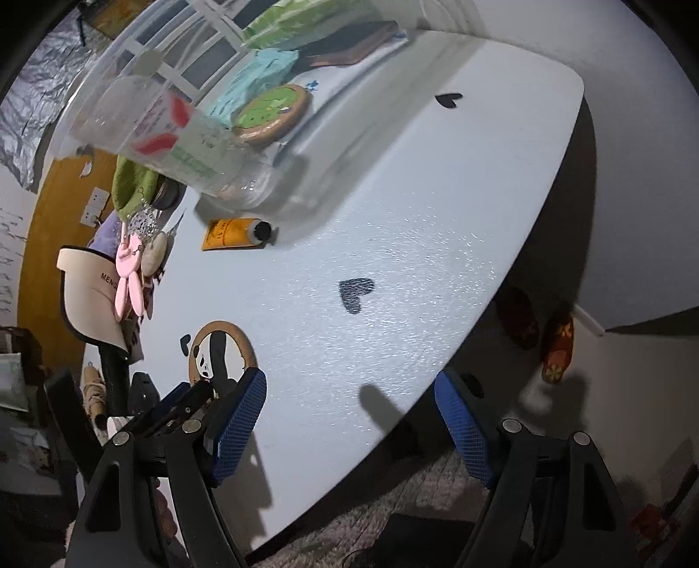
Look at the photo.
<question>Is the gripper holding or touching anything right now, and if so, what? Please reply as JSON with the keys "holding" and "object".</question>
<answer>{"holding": false, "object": null}</answer>
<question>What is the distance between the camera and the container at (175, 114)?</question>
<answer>13.1cm</answer>
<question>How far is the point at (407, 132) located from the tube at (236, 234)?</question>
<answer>17.6cm</answer>
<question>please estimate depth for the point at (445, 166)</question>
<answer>17.7cm</answer>
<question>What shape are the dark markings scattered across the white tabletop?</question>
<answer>Black hearts</answer>
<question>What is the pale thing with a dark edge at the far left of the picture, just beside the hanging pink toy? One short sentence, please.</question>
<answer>It looks like a cream sun visor or cap with dark trim.</answer>
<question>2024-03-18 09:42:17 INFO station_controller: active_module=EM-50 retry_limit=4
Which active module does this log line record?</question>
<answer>EM-50</answer>
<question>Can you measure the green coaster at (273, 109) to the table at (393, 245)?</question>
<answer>20.2cm</answer>
